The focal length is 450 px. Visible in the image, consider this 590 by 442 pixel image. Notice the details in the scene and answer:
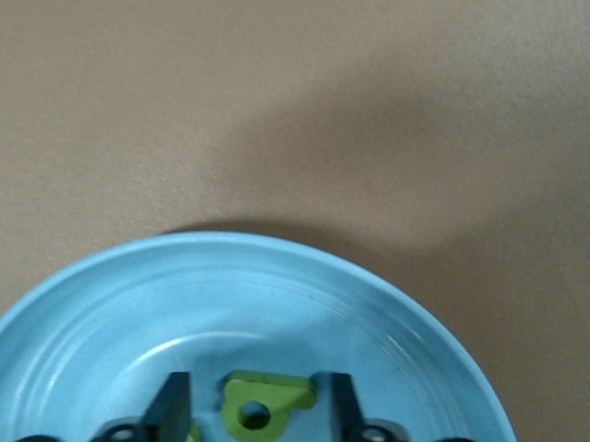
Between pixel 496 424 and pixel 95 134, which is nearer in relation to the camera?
pixel 496 424

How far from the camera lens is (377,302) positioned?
142 millimetres

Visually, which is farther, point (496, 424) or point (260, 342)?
point (260, 342)

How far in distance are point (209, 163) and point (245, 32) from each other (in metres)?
0.046

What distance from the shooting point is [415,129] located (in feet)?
0.503

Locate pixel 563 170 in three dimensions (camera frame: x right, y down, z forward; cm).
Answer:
(9.1, -1.7, 15.2)

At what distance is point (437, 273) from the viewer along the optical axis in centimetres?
15.7

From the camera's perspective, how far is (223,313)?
158mm

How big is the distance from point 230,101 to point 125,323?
8.8 cm

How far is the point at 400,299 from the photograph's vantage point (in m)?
0.132

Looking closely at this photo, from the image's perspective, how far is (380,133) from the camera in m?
0.154

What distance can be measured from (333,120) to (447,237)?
57 millimetres

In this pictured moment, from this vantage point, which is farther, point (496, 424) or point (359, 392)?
point (359, 392)

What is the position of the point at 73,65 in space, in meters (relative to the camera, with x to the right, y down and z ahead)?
(-0.078, -0.055, 0.158)

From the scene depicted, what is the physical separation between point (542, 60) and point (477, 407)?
11.5 centimetres

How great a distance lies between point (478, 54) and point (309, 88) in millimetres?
57

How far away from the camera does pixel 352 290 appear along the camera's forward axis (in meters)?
0.143

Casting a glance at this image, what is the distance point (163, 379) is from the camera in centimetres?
16.3

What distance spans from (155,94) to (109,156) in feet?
0.091

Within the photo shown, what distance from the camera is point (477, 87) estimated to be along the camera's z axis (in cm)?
15.1

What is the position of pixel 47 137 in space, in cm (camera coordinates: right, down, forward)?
(-9.0, -3.0, 16.1)
